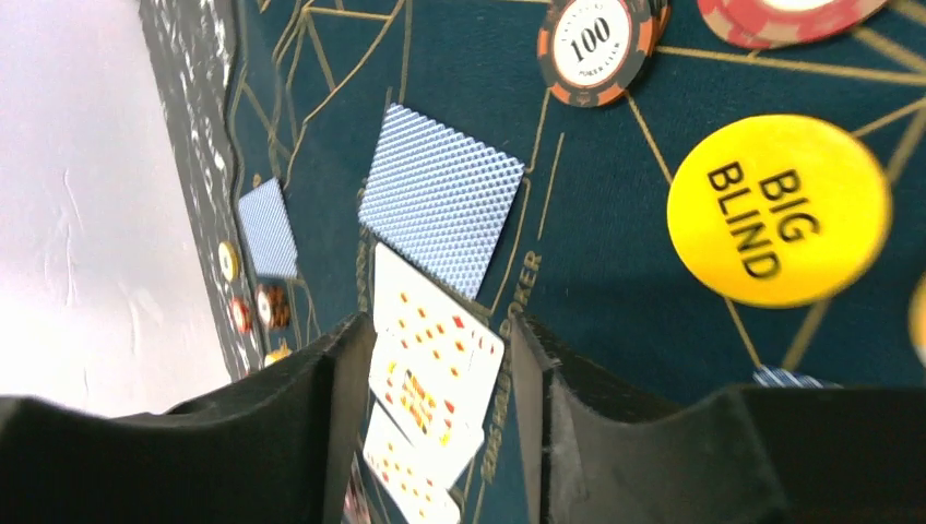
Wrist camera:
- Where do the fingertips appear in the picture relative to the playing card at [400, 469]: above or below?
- In the picture, the fingertips are above the playing card at [400, 469].
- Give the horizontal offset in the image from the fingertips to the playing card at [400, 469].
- Approximately 1.3 inches to the left.
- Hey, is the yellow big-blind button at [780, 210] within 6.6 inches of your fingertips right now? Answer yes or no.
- yes
